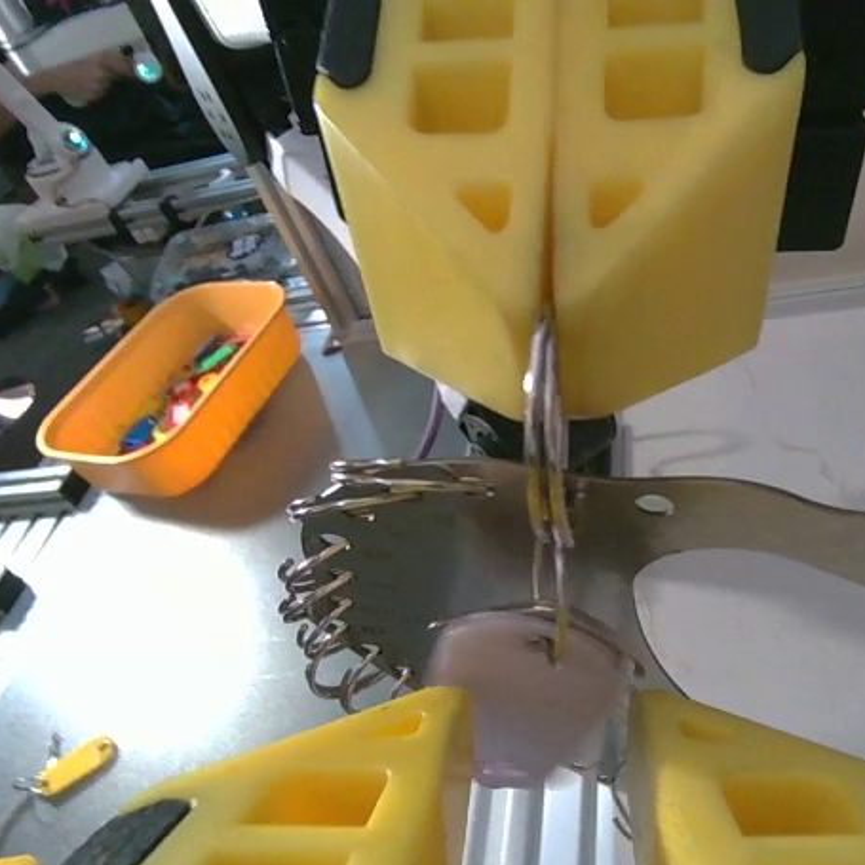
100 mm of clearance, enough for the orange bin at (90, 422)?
No.
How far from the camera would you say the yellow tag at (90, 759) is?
Approximately 48.5 cm.
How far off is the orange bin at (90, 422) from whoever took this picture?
Approximately 69.3 cm.
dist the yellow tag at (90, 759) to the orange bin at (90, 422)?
Approximately 33.4 cm.
